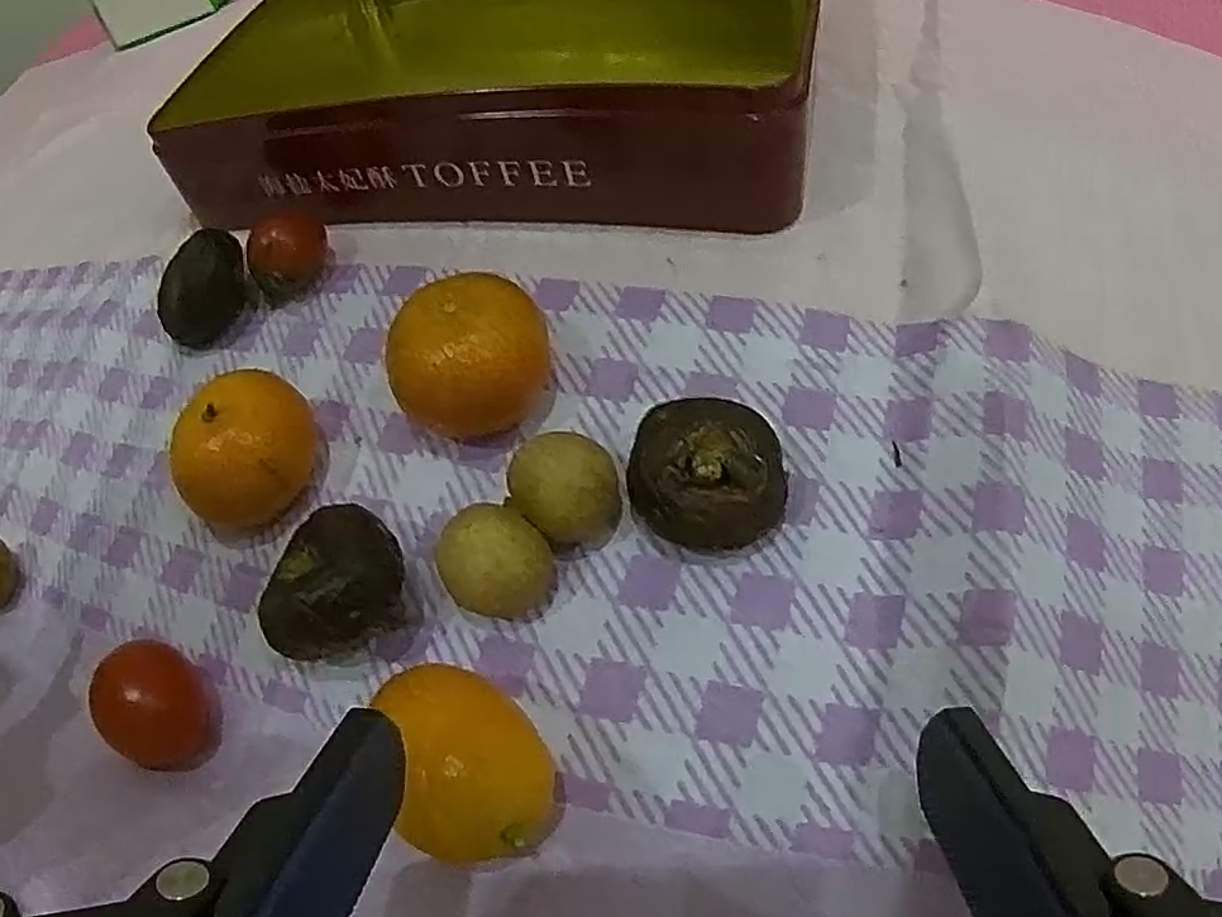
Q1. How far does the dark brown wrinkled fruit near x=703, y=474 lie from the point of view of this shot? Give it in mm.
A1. 162

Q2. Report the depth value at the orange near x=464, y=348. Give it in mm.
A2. 175

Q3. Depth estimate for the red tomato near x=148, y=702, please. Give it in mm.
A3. 148

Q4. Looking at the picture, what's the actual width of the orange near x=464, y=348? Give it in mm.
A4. 41

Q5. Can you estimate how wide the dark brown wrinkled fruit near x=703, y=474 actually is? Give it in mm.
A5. 34

